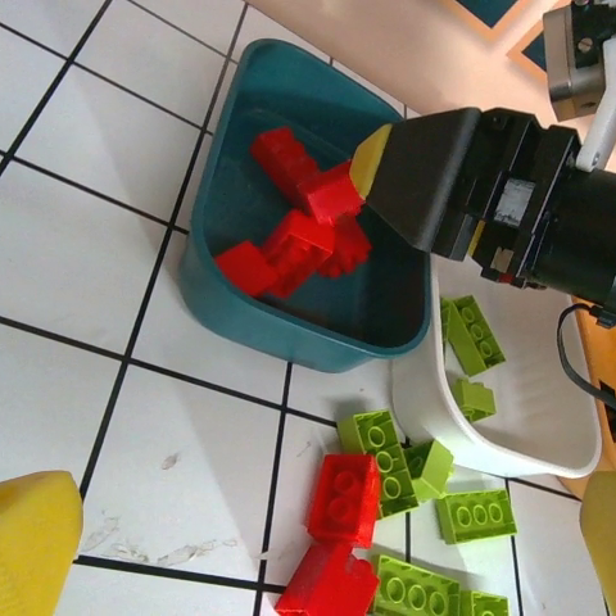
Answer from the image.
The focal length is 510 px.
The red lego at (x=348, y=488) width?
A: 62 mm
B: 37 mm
B
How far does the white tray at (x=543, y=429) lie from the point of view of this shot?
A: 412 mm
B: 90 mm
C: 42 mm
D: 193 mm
A
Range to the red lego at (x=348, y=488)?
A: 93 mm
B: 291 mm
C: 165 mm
B
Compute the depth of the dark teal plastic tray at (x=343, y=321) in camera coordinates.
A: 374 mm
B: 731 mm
A
